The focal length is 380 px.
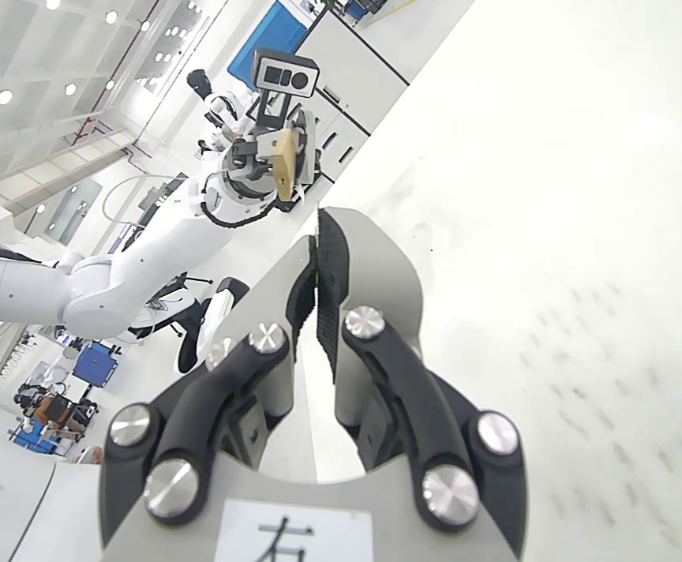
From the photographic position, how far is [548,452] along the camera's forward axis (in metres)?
0.184

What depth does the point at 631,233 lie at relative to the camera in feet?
0.664

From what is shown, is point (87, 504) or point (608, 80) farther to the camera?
point (87, 504)

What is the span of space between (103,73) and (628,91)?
6746mm

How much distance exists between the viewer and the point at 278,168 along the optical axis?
28.1 centimetres

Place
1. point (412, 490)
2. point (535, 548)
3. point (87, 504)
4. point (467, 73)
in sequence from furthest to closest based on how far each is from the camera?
1. point (467, 73)
2. point (87, 504)
3. point (535, 548)
4. point (412, 490)

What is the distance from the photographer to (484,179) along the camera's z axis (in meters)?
0.324

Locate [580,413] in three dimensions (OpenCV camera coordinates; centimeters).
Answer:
(10.6, 5.7, 18.2)

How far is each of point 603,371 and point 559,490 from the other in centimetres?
5.5

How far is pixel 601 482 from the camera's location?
163 millimetres

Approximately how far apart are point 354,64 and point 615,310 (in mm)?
2047

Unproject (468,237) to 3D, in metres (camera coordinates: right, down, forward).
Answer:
(0.101, -0.035, 0.304)

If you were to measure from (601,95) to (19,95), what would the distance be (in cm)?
606.6

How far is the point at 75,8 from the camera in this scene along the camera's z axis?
149.48 inches

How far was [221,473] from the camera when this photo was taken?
0.065 metres

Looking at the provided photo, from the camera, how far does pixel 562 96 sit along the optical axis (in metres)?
0.295

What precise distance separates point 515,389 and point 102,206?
619.4 centimetres

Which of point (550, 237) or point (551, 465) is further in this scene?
point (550, 237)

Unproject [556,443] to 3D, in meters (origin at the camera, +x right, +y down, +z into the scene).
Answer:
(0.096, 0.071, 0.184)

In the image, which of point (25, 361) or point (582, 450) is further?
point (25, 361)

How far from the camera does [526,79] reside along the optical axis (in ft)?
1.135

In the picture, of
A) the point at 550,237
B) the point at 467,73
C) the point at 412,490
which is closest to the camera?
the point at 412,490

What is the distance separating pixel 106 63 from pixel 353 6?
3809 mm
